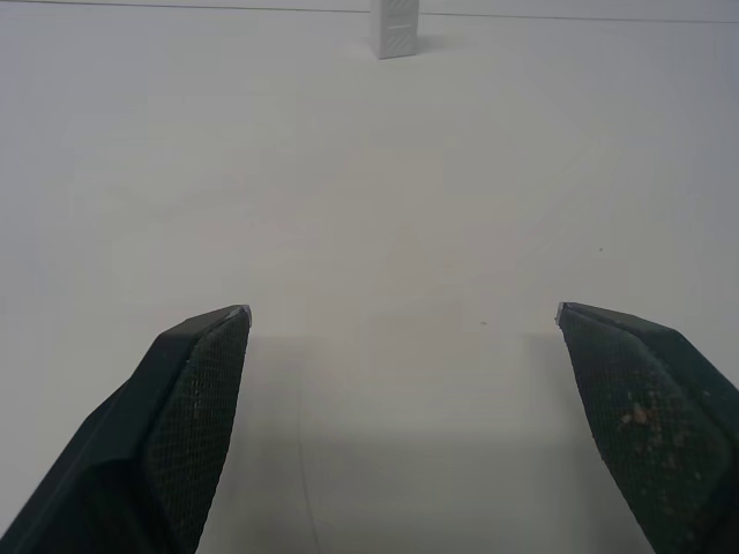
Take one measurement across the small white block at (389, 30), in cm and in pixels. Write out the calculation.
Physical size ≈ 2.4 cm
Endpoints: (372, 30), (417, 30)
Apparent size = 417 − 372 = 45 px
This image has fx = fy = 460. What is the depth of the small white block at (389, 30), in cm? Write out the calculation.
Distance = focal length × physical size ÷ apparent size = 460 × 2.4 ÷ 45 = 24.5 cm
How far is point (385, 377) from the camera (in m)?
0.114
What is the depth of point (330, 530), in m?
0.091
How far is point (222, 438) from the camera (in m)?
0.081
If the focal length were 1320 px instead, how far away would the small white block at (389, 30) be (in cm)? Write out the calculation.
Distance = focal length × physical size ÷ apparent size = 1320 × 2.4 ÷ 45 = 70.4 cm
